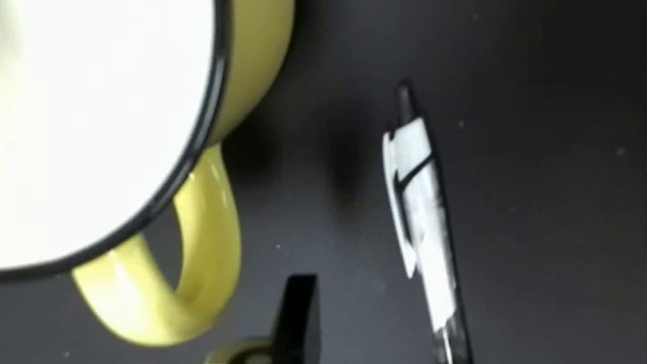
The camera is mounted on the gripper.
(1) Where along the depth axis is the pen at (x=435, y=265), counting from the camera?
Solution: 7.6 in
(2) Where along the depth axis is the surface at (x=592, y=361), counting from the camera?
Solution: 8.0 in
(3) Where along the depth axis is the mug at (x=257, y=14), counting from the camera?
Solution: 5.6 in
